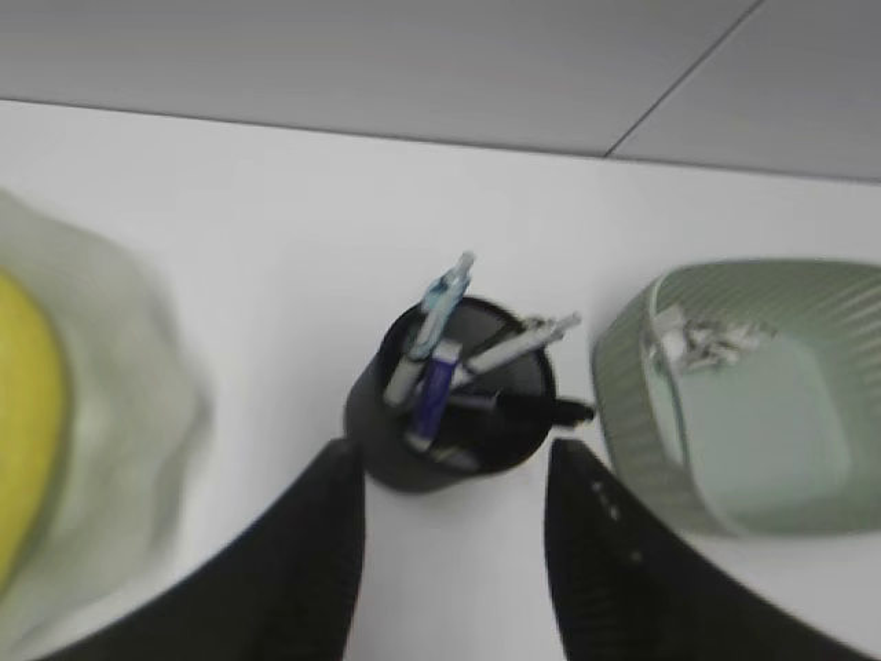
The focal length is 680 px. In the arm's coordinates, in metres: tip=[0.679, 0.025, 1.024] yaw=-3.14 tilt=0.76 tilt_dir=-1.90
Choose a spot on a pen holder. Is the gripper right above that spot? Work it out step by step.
Pen holder: at (463, 420)
Spot straight below the gripper: (298, 531)
Offset right in the picture ≈ 0.065 m
Offset up in the picture ≈ 0.049 m
Picture right, in the arm's axes = (cos(yaw), sin(yaw)) = (cos(-3.14), sin(-3.14)) = (-1.000, -0.002)
Picture up, in the arm's axes = (-sin(yaw), cos(yaw)) = (0.002, -1.000)
Move = offset right × picture right + offset up × picture up = 0.065 × (-1.000, -0.002) + 0.049 × (0.002, -1.000) = (-0.065, -0.049) m
Goal = tip + move = (0.679, 0.025) + (-0.065, -0.049) = (0.614, -0.024) m
Distance to move = √((-0.065)² + (-0.049)²) = 0.081 m
Lined up (within 0.02 m)? 0.081 ≥ 0.02, so no
